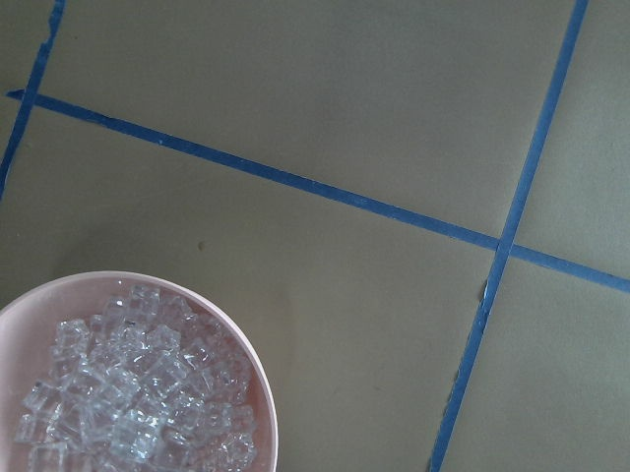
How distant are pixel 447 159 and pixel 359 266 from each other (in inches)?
4.41

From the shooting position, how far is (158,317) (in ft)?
1.076

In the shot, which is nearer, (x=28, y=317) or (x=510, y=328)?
(x=28, y=317)

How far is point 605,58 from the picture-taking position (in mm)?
368

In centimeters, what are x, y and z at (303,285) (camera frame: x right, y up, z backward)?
(-1.0, -4.1, -36.8)

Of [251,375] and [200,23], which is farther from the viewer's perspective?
[200,23]

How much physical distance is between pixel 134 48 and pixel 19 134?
0.117 metres

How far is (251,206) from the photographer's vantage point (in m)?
0.369

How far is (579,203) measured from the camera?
36.7 centimetres

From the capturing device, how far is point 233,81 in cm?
36.9

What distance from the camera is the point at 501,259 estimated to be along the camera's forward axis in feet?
1.205

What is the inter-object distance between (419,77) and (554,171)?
13.3 cm

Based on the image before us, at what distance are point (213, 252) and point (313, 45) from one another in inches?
7.34

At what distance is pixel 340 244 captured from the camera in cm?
36.8

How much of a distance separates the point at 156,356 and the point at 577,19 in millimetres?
422

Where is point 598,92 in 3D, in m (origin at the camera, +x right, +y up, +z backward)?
(0.229, 0.115, -0.368)

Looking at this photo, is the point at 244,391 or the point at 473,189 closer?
the point at 244,391

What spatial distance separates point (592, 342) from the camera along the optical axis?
0.367 metres

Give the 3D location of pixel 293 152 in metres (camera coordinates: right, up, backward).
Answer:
(-0.018, 0.066, -0.369)

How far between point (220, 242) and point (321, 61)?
168 mm

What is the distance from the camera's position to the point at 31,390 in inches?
12.83
